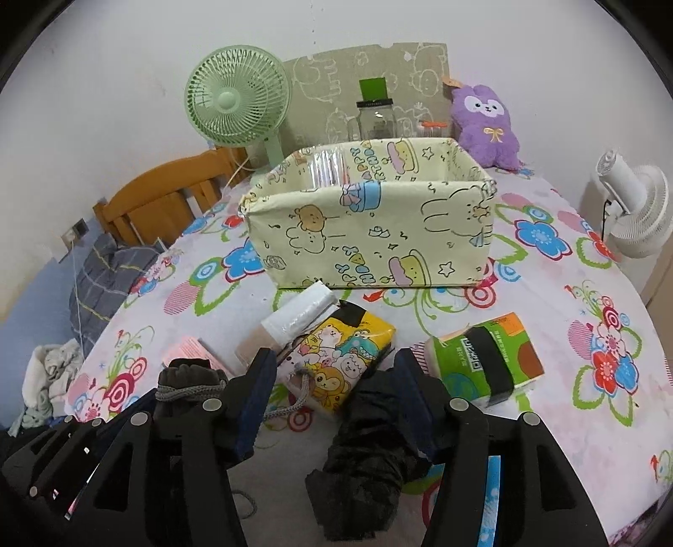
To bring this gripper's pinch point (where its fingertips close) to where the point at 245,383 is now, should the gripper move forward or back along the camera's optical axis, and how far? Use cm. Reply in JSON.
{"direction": "back", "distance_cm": 4.2}

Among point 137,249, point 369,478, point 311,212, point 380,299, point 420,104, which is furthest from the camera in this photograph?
point 137,249

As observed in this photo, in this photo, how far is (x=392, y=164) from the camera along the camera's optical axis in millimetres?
272

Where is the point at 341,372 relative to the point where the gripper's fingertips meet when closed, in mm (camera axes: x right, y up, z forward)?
(3, -13, 19)

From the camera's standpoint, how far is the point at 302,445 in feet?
0.458

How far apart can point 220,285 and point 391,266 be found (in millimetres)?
194

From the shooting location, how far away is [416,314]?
196 mm

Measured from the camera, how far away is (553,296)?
0.172 meters

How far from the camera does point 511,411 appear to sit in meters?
0.122

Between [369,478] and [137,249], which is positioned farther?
[137,249]

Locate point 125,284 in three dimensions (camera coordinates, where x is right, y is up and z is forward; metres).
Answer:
(-0.732, 0.015, 0.692)

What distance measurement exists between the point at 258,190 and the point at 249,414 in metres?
0.188

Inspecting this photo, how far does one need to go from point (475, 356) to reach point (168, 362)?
25.8 cm

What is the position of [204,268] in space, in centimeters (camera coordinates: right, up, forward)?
(-17.5, 2.7, 31.8)

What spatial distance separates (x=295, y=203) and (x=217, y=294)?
0.156 meters

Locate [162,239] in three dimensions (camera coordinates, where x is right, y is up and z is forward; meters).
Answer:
(-0.703, 0.201, 0.875)

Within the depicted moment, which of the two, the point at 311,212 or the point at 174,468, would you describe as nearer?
the point at 174,468

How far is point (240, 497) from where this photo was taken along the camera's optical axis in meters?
0.115

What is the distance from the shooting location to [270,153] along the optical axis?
1.660 feet

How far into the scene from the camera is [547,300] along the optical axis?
0.171 meters

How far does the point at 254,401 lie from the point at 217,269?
0.262 metres

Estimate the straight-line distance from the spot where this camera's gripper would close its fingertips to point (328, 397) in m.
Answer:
0.030

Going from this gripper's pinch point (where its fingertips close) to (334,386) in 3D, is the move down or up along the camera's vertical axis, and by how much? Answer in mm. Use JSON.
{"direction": "down", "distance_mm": 20}

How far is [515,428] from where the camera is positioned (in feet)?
0.198

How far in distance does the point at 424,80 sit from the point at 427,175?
38.2cm

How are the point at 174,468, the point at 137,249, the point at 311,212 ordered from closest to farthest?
1. the point at 174,468
2. the point at 311,212
3. the point at 137,249

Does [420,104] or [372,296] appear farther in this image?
[420,104]
